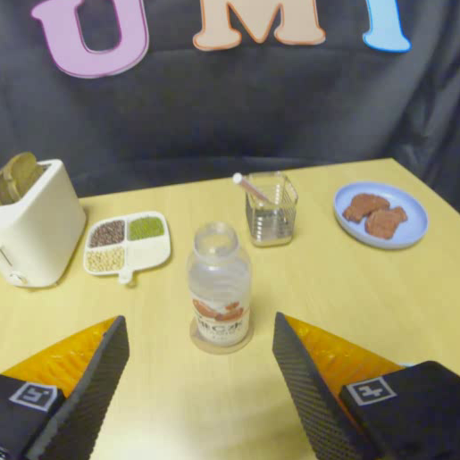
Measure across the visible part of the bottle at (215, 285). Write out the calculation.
Real size ≈ 5.9 cm
Endpoints: (188, 285), (251, 285)
Apparent size = 251 − 188 = 63 px
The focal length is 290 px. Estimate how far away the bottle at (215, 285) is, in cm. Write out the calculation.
Distance from the camera = focal length × real size / apparent size = 290 × 5.9 / 63 = 27.2 cm
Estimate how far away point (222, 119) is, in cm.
71.5
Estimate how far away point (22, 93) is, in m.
0.611
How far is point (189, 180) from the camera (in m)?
0.833
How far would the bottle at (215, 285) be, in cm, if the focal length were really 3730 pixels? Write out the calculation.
Distance from the camera = focal length × real size / apparent size = 3730 × 5.9 / 63 = 349.3 cm
